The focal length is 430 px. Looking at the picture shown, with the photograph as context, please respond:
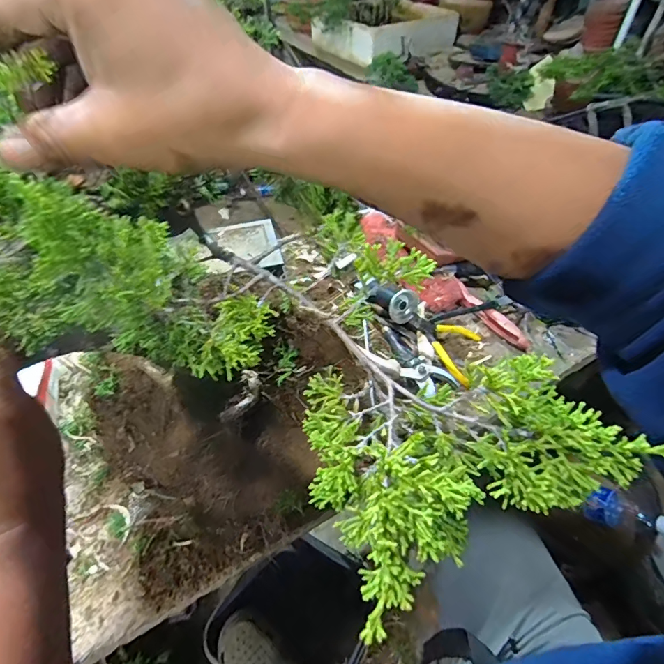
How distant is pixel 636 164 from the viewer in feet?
0.661

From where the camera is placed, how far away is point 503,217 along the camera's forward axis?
21.5cm

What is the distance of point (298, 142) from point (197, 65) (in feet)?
0.158

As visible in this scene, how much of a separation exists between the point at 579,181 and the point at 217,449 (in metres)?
0.326

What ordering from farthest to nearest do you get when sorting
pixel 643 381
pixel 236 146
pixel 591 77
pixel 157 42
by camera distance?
pixel 591 77
pixel 643 381
pixel 236 146
pixel 157 42

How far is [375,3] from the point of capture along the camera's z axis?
62.85 inches

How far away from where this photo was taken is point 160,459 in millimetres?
376

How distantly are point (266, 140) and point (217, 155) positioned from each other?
0.072 ft

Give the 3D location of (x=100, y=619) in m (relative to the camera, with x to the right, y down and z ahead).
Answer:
(-0.217, 0.270, 0.404)

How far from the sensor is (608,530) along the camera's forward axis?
865 millimetres

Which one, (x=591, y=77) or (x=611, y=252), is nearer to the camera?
(x=611, y=252)

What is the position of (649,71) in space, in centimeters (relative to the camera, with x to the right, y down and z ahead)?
(66.0, -54.1, 89.3)

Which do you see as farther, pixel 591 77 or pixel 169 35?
pixel 591 77

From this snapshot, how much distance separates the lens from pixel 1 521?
19.3cm

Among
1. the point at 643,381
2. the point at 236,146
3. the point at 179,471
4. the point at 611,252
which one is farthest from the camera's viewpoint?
the point at 179,471

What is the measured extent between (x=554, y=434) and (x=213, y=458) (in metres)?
0.309

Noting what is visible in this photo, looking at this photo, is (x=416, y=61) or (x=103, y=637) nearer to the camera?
(x=103, y=637)

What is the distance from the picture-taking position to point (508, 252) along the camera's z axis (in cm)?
23.0

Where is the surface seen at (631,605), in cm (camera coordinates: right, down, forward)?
(55.9, 51.0, 80.3)

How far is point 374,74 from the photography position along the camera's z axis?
1328mm

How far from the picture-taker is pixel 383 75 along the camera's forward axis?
1.296 metres

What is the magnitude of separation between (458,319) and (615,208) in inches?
18.49

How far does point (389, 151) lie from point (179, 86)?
0.296ft
